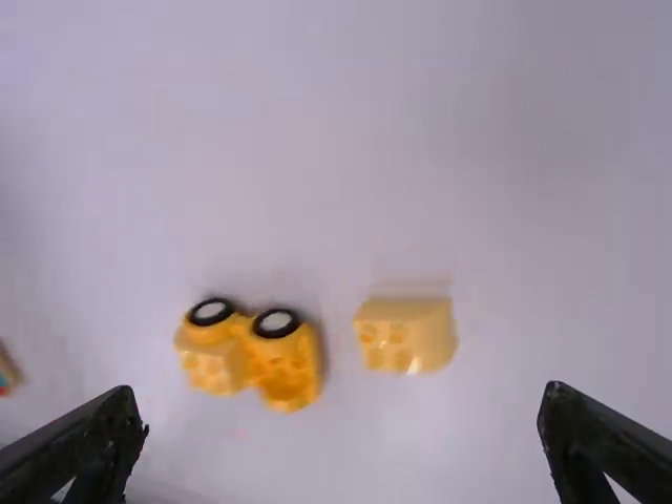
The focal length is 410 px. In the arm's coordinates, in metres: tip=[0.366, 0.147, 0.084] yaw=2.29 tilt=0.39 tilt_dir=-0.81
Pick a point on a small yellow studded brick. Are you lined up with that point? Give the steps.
Small yellow studded brick: at (406, 335)
Where the gripper would land: (437, 225)
Gap right in the picture: about -0.007 m
Gap up in the picture: about -0.051 m
Picture right, in the arm's axes = (cos(yaw), sin(yaw)) = (cos(2.29), sin(2.29)) = (-0.659, 0.752)
Picture up, in the arm's axes = (-sin(yaw), cos(yaw)) = (-0.752, -0.659)
Move = gap right * picture right + gap up * picture up = -0.007 * (-0.659, 0.752) + (-0.051) * (-0.752, -0.659) = (0.043, 0.028) m
New position = tip + move = (0.366, 0.147) + (0.043, 0.028) = (0.409, 0.175) m
Length of the move = sqrt(0.043^2 + 0.028^2) = 0.051 m
Lined up (within 0.02 m)? 0.051 >= 0.02, so no
